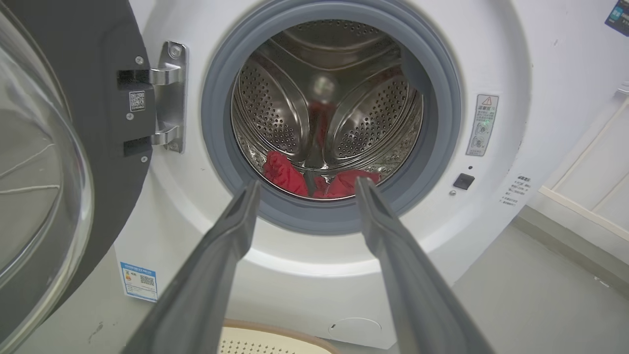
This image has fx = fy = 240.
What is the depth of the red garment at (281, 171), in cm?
59.3
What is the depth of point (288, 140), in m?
0.76
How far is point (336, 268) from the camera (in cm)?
44.7
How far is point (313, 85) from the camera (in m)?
0.67
